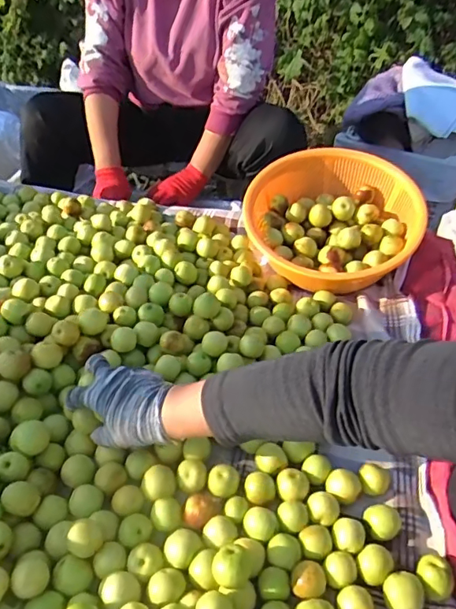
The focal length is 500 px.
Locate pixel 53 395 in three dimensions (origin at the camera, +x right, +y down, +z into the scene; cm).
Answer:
(-21.0, 10.9, 61.2)

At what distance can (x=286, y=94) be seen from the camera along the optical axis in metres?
2.049

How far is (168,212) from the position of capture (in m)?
0.911

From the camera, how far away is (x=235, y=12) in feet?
3.322

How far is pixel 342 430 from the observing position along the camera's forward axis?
0.390m

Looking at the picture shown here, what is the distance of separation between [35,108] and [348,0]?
126.9 cm

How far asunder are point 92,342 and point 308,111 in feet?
5.544

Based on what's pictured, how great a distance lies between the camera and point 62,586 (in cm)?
44.7

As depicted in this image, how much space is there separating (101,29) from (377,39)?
115.6cm

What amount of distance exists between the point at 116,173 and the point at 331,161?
0.515 metres

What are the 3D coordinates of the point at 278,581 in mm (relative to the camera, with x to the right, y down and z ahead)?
(46, 250, 447)

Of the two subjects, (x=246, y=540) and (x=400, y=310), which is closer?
(x=246, y=540)

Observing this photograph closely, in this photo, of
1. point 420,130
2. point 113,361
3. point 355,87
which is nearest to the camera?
point 113,361

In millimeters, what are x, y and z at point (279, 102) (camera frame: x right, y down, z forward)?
(213, -835, 2092)

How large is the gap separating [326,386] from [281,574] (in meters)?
0.196

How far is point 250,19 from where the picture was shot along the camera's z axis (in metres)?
1.021

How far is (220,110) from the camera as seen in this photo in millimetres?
1098

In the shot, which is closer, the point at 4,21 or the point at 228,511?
the point at 228,511

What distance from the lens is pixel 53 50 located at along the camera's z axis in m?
2.126

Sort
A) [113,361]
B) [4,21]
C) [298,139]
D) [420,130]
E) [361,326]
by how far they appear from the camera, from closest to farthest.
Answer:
[113,361] → [361,326] → [298,139] → [420,130] → [4,21]

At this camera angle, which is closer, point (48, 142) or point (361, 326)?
point (361, 326)

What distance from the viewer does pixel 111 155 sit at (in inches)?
44.58

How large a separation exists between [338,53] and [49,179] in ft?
4.068
